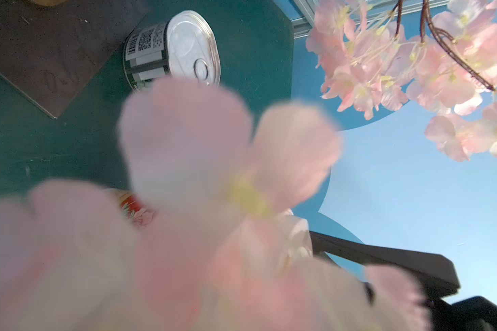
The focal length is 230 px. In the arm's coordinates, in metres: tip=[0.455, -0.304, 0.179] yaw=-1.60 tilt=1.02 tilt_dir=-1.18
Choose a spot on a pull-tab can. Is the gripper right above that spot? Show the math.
Pull-tab can: pixel (171, 47)
Spot straight below the gripper: (61, 214)
Offset right in the picture ≈ 0.058 m
Offset up in the picture ≈ 0.123 m
Picture right, in the arm's axes = (cos(yaw), sin(yaw)) = (cos(-1.60), sin(-1.60)) = (-0.029, -1.000)
Picture up, in the arm's axes = (-sin(yaw), cos(yaw)) = (1.000, -0.029)
Move = offset right · picture right + offset up · picture up = 0.058 · (-0.029, -1.000) + 0.123 · (1.000, -0.029) = (0.121, -0.062) m
Goal = tip + move = (0.455, -0.304) + (0.121, -0.062) = (0.576, -0.366) m
Distance to move = √(0.121² + (-0.062)²) = 0.136 m
Lined up (within 0.02 m)? 0.136 ≥ 0.02, so no
